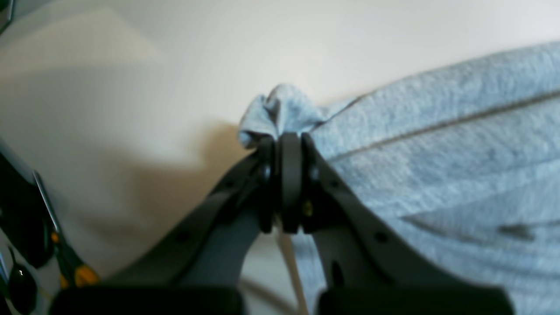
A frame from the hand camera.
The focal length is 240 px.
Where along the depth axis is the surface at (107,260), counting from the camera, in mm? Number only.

303

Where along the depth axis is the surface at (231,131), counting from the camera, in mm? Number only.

214

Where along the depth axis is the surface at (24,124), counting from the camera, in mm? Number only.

329

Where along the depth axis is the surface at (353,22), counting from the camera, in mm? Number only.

167

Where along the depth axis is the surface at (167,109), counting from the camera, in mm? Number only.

239

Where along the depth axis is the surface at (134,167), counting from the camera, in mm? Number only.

266

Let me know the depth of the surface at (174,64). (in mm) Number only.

229

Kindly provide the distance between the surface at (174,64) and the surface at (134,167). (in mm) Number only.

124

